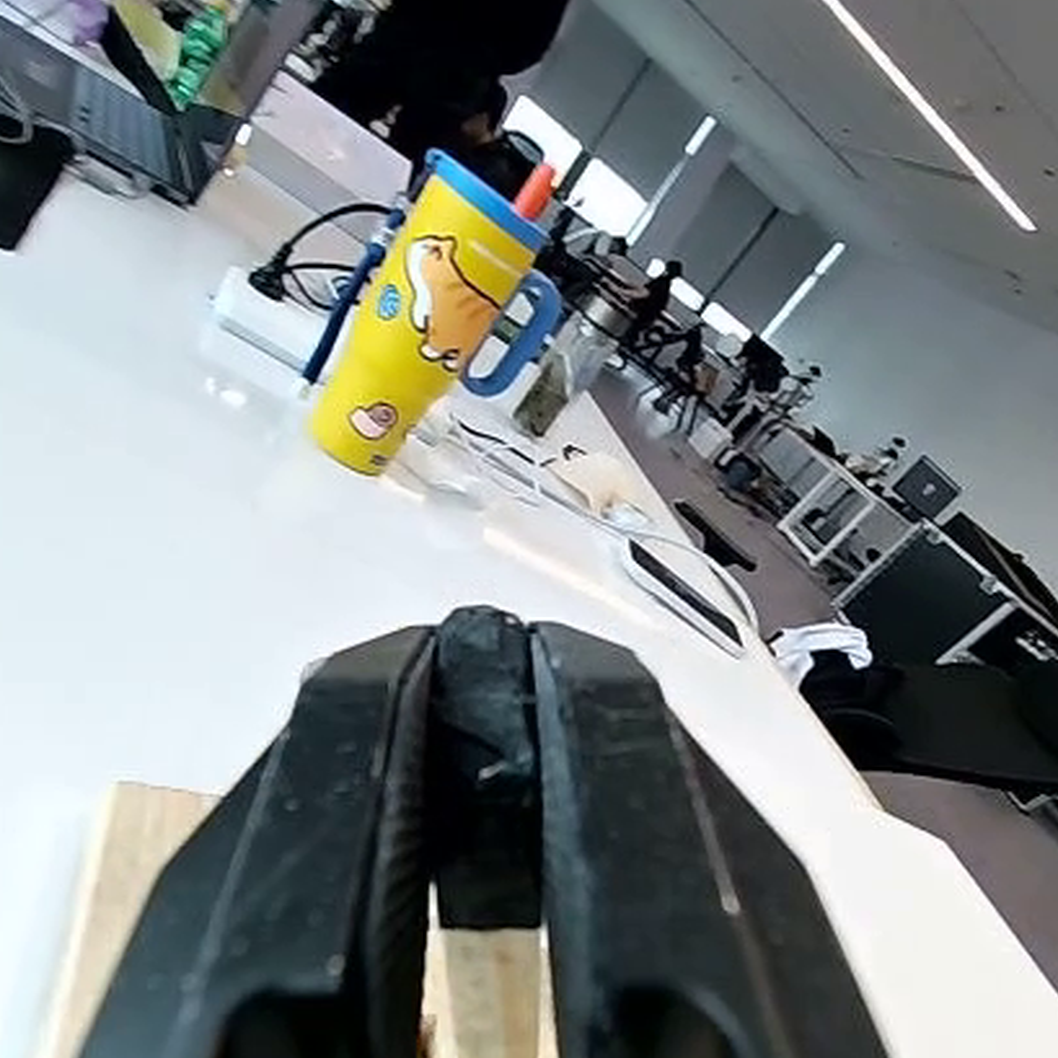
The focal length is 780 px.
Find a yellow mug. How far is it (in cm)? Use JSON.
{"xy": [461, 254], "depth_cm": 50.5}
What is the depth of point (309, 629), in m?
0.393
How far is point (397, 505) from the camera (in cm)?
57.4
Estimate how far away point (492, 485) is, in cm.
74.2
